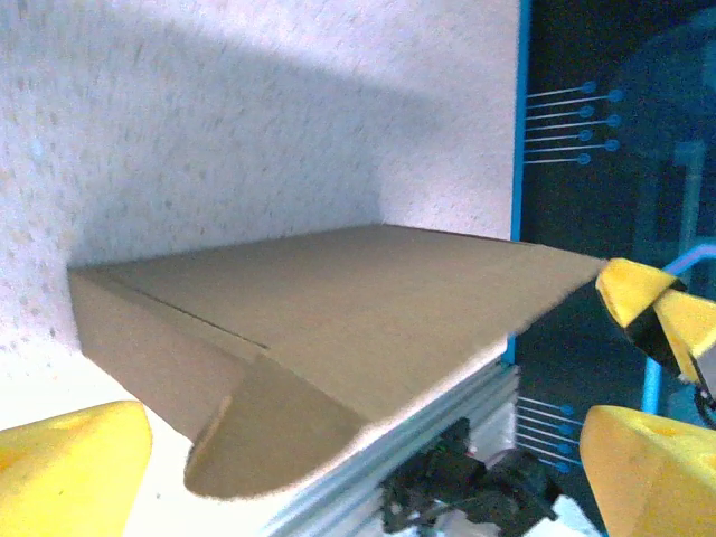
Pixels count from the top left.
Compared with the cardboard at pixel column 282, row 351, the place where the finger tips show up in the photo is lower.
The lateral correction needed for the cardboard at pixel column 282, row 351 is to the left.
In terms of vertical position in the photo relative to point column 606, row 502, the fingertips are further up.
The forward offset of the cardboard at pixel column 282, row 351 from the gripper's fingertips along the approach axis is 2in.
